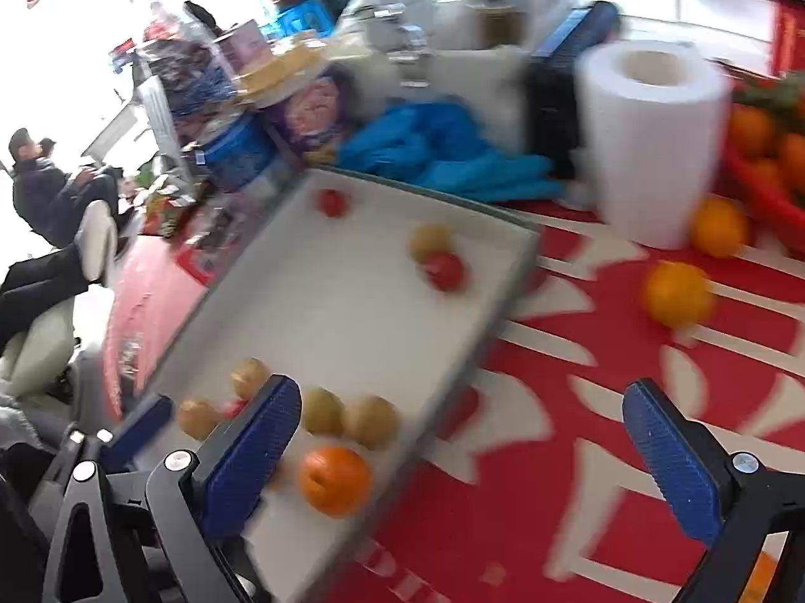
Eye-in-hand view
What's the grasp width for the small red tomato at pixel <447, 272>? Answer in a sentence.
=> The width of the small red tomato at pixel <447, 272> is 23 millimetres.
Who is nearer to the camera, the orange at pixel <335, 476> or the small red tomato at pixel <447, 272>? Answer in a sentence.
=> In the depth comparison of the orange at pixel <335, 476> and the small red tomato at pixel <447, 272>, the closer one is the orange.
